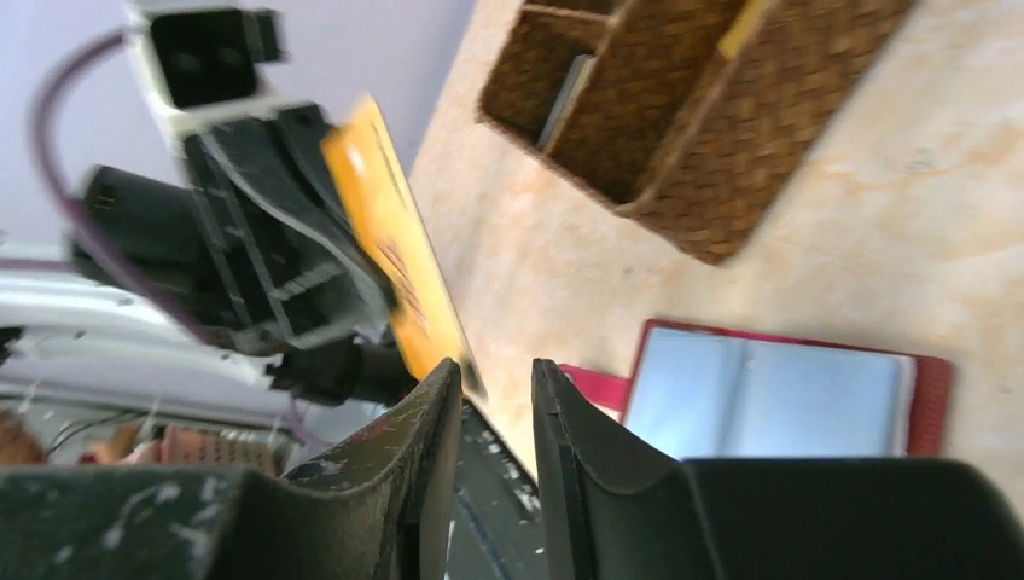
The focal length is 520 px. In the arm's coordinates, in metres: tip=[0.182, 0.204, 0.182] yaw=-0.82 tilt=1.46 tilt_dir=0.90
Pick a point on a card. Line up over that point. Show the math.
Card: pixel (393, 248)
Spot straight below the gripper: (788, 446)
Error right in the picture ≈ -0.017 m
Error up in the picture ≈ 0.038 m
Picture right, in the arm's axes = (cos(yaw), sin(yaw)) = (cos(-0.82), sin(-0.82)) = (0.682, -0.731)
Picture up, in the arm's axes = (-sin(yaw), cos(yaw)) = (0.731, 0.682)
Move = error right × picture right + error up × picture up = -0.017 × (0.682, -0.731) + 0.038 × (0.731, 0.682) = (0.016, 0.038) m
Goal = tip + move = (0.182, 0.204) + (0.016, 0.038) = (0.198, 0.242) m
Distance to move = √(0.016² + 0.038²) = 0.041 m
Lined up to begin with (within 0.02 m)? 0.041 ≥ 0.02, so no
